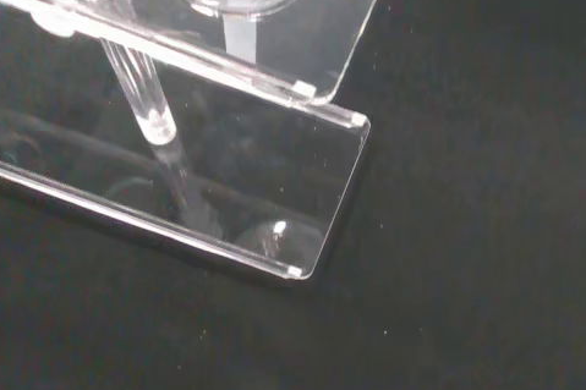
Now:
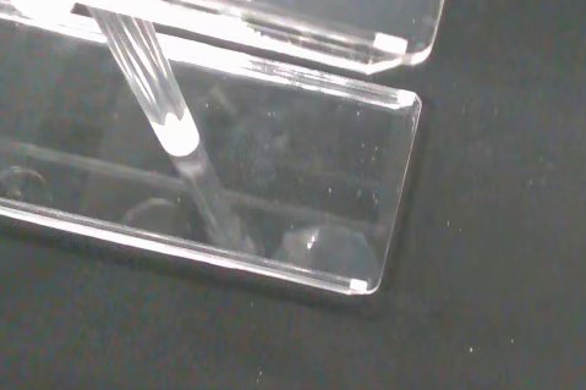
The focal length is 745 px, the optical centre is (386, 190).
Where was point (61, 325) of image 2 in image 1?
[41, 276]
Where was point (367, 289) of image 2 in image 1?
[301, 275]
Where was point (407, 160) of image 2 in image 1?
[353, 170]
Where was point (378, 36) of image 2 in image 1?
[297, 82]
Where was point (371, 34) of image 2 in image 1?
[293, 80]
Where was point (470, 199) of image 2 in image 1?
[402, 209]
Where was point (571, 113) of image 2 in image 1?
[499, 145]
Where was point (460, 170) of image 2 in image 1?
[397, 183]
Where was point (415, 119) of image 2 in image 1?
[363, 138]
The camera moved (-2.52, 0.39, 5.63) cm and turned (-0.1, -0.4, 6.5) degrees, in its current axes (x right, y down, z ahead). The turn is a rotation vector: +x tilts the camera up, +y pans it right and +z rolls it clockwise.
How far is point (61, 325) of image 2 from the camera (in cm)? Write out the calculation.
Match in image 1: (41, 276)
Lens distortion: small
With the camera's turn undone = (41, 276) rotated by (0.1, 0.4, -6.5) degrees = (59, 312)
Disparity in y = 312 − 325 = -13 px
Pixels from centre = 312 − 190 = 122 px
Depth = (focal length × move down − pixels from centre × move ahead) ÷ disparity = (745 × 0.39 − 122 × 5.63) ÷ (-13) = (290.55 − 686.86) ÷ (-13) = -396.31 ÷ (-13) = 30.5 cm
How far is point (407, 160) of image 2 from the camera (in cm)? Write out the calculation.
Match in image 1: (353, 170)
Lens distortion: small
With the camera's turn undone = (353, 170) rotated by (0.1, 0.4, -6.5) degrees = (356, 172)
Disparity in x = 356 − 407 = -51 px
Pixels from centre = 356 − 386 = -30 px
Depth = (focal length × move right − pixels from centre × move ahead) ÷ disparity = (745 × (-2.52) − (-30) × 5.63) ÷ (-51) = (-1877.4 − (-168.9)) ÷ (-51) = -1708.5 ÷ (-51) = 33.5 cm
